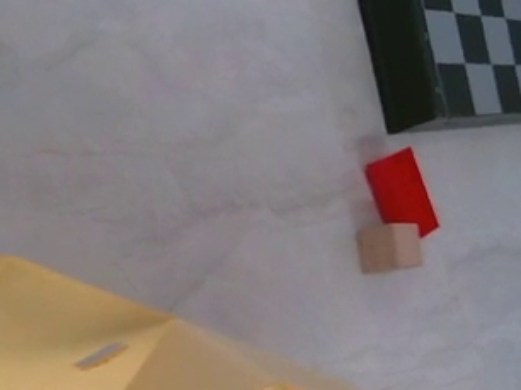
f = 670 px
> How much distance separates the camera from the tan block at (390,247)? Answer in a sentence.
It's roughly 0.451 m from the lens.
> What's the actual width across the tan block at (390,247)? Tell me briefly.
The tan block at (390,247): about 0.041 m.
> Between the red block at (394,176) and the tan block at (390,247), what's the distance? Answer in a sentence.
They're about 0.058 m apart.
